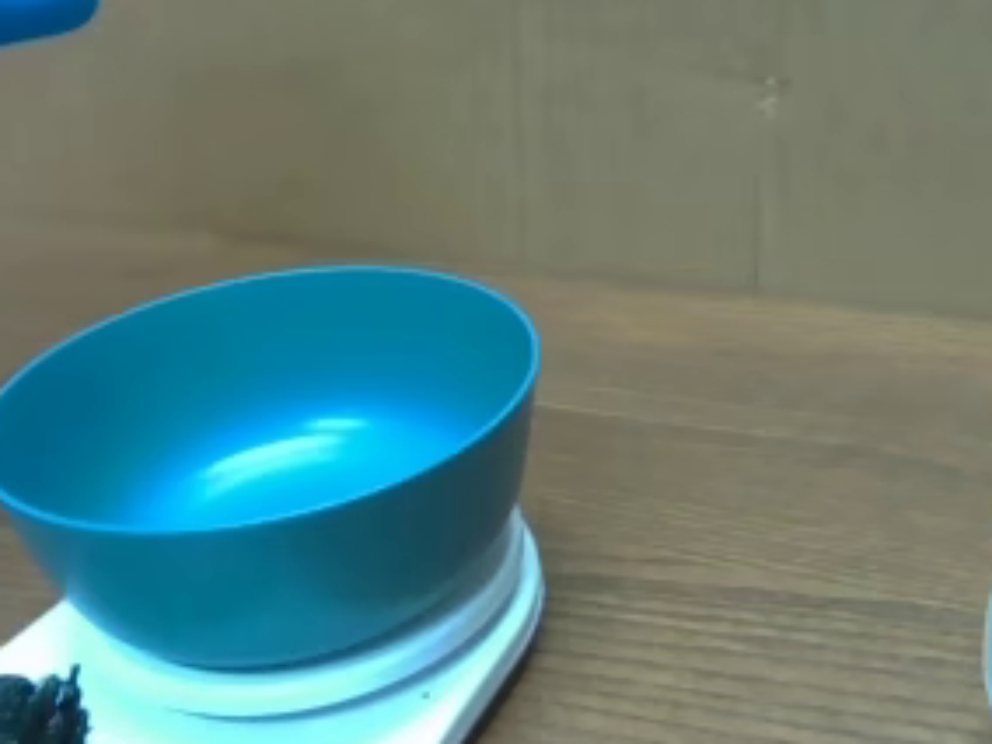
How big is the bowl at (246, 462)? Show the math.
Actual span ≈ 13.8 cm
Edge pixels: (19, 533), (534, 404)
Apparent span = √((534 - 19)² + (533 - 404)²) = 531 px
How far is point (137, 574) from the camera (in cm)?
28.7
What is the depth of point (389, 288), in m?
0.42
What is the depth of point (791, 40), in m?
0.60
